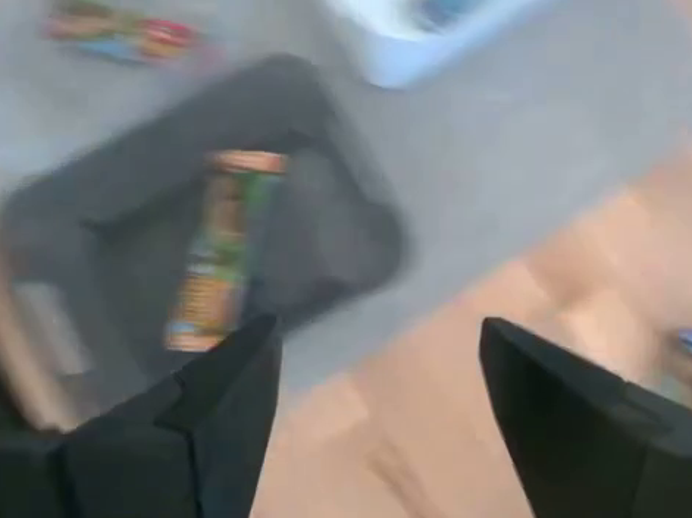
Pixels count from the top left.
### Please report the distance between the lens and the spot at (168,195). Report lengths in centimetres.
I'd estimate 31.3 centimetres.

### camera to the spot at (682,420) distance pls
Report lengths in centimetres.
6.1 centimetres.

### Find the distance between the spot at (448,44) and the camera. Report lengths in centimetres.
About 30.4 centimetres from the camera.

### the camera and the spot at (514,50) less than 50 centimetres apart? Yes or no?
yes

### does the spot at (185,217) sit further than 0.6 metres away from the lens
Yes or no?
no

